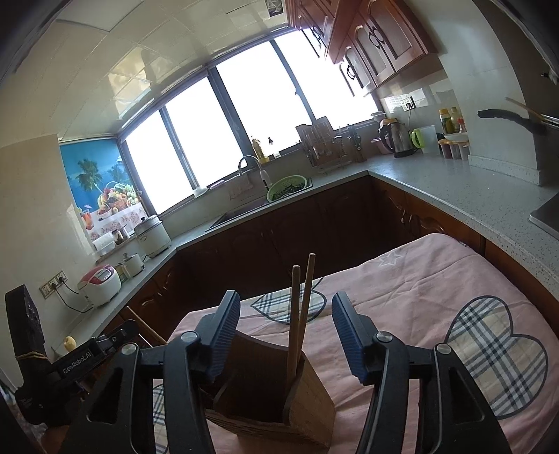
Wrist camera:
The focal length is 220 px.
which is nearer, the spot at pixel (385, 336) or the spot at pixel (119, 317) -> The spot at pixel (385, 336).
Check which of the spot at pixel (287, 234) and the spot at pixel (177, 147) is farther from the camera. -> The spot at pixel (177, 147).
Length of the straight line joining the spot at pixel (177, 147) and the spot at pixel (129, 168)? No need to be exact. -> 0.7 m.
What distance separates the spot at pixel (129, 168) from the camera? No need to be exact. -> 1.9 m.
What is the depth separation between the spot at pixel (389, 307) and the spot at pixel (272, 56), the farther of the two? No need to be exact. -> 1.1 m.
